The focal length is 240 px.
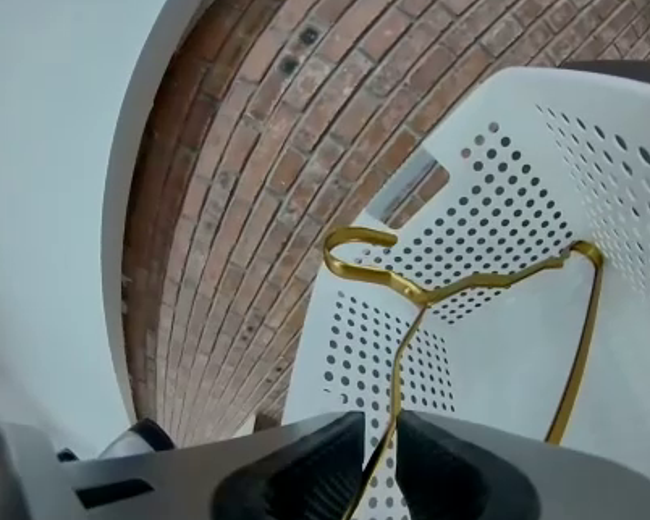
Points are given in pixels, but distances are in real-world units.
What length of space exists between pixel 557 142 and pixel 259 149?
1.816 feet

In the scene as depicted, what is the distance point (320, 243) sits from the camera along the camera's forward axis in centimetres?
65.4

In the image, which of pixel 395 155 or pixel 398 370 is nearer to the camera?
pixel 398 370

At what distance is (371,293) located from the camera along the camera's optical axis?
0.918ft

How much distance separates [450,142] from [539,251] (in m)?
0.155

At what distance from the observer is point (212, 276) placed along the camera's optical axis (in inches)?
29.23

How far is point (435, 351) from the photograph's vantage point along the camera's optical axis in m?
0.273

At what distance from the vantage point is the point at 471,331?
0.888 feet

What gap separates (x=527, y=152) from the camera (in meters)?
0.153

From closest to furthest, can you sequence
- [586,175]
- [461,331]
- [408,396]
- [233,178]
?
[586,175] → [408,396] → [461,331] → [233,178]

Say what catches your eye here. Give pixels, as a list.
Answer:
- hanger [419, 304]

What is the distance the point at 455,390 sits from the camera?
243 millimetres

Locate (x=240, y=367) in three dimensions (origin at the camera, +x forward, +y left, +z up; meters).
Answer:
(0.967, 0.369, -0.438)

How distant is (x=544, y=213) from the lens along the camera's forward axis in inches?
7.01

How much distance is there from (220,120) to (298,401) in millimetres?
590

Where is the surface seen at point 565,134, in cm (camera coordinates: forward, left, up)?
(10.6, -15.0, 9.0)

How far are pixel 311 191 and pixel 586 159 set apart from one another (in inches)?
21.14

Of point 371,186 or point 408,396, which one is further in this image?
point 371,186
